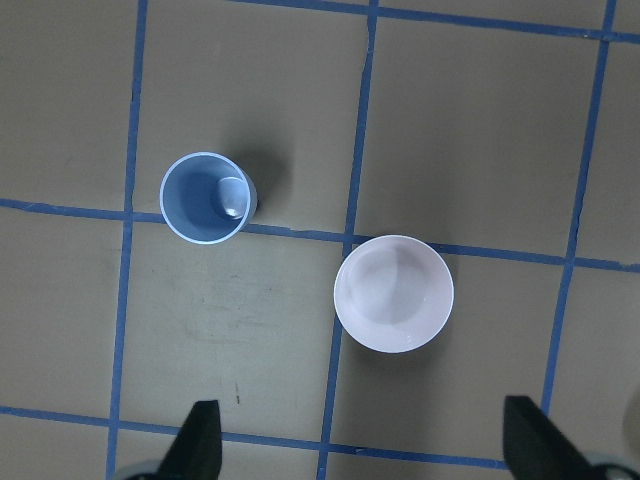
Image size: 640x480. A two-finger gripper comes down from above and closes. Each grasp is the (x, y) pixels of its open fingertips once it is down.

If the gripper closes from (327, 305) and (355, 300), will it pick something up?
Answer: Yes

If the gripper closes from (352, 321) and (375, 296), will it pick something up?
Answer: No

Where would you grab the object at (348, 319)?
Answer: [[348, 340], [373, 317]]

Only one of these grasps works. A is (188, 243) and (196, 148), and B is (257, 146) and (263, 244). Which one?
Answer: A

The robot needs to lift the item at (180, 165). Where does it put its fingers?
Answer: [[210, 149], [213, 247]]

